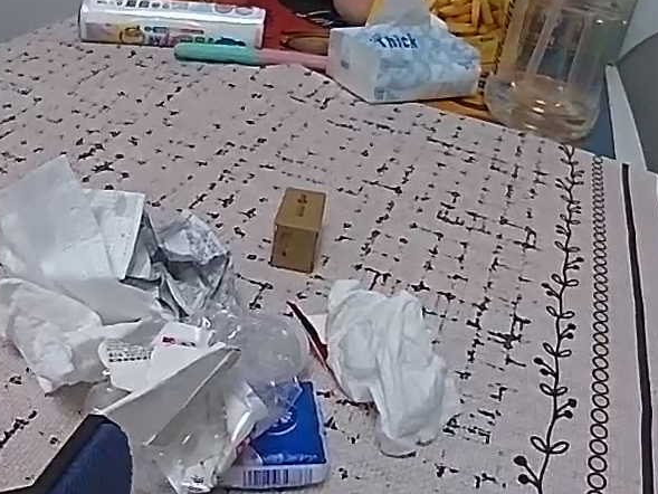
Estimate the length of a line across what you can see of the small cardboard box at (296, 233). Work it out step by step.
Real span ≈ 5.1 cm
Edge pixels: (291, 269), (304, 188)
Span in pixels = √((304 − 291)² + (269 − 188)²) = 82 px
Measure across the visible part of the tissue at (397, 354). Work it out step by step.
Real span ≈ 5.2 cm
Edge pixels: (340, 384), (435, 335)
Span in pixels = √((435 − 340)² + (384 − 335)²) = 107 px
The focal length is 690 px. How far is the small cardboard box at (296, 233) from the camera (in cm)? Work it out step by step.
Depth = focal length × real span / span in pixels = 690 × 5.1 / 82 = 42.9 cm
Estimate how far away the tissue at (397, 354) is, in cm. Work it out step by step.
Depth = focal length × real span / span in pixels = 690 × 5.2 / 107 = 33.5 cm
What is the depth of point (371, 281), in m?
0.42
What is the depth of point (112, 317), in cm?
28.6
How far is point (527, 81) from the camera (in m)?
0.65
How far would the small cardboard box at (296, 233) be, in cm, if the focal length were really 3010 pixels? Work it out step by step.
Depth = focal length × real span / span in pixels = 3010 × 5.1 / 82 = 187.2 cm
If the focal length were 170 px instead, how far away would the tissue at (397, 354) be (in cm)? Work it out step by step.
Depth = focal length × real span / span in pixels = 170 × 5.2 / 107 = 8.3 cm
